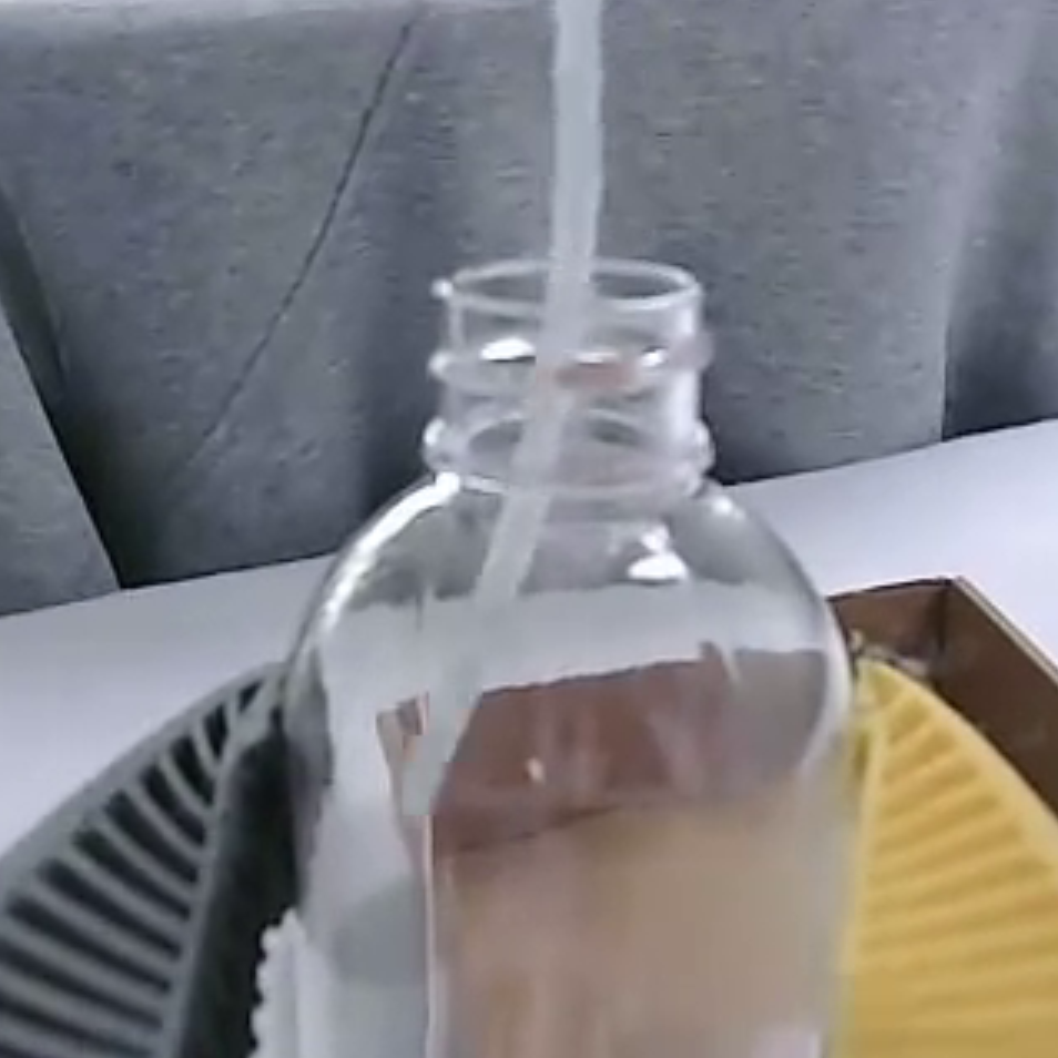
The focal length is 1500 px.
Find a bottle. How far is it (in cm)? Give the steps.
Position in the image: (567, 963)
Endpoints: (287, 725), (846, 725)
Size in pixels = 846 - 287 = 559 px
Actual size ~ 4.0 cm
Depth = focal length * actual size / size in pixels = 1500 * 4.0 / 559 = 10.7 cm
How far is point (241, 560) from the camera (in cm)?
56.2
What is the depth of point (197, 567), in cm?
56.9
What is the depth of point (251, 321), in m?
0.524
